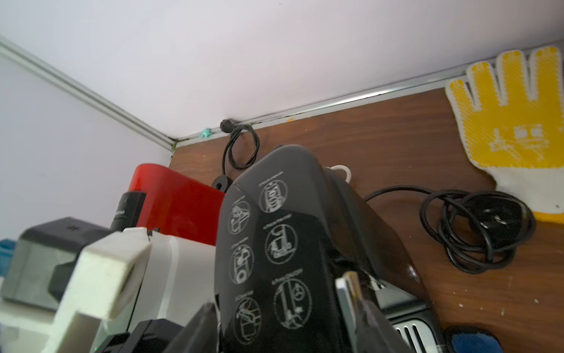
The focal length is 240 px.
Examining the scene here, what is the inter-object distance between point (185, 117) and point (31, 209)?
43.8 centimetres

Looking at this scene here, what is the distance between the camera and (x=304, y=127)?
1.723ft

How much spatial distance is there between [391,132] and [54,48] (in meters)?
0.745

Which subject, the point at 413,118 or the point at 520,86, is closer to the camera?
the point at 520,86

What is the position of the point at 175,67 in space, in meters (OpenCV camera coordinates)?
(-0.230, -0.220, 0.520)

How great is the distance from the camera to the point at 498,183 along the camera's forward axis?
290 mm

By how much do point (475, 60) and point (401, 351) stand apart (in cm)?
43.9

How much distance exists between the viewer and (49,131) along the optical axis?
62.8cm

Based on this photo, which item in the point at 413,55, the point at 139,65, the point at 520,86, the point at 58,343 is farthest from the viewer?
the point at 139,65

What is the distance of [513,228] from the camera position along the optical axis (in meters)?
0.249

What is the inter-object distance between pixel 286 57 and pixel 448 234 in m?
0.356

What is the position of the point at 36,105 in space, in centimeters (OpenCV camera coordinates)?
(-63.4, -16.9, 61.0)

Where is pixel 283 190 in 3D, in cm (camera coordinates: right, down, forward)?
(0.2, 0.9, 16.5)

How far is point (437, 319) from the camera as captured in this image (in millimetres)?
271

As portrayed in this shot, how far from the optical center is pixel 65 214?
25.38 inches

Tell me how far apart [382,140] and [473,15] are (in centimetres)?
18.1

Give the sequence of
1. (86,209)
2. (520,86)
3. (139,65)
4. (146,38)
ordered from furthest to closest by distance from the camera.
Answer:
(86,209) > (139,65) > (146,38) > (520,86)

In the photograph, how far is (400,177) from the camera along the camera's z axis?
1.204 feet

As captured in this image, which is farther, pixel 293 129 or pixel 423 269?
pixel 293 129

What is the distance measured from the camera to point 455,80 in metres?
0.366

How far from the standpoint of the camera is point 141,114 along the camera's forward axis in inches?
29.78

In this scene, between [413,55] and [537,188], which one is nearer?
[537,188]

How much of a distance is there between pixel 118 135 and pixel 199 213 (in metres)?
0.502
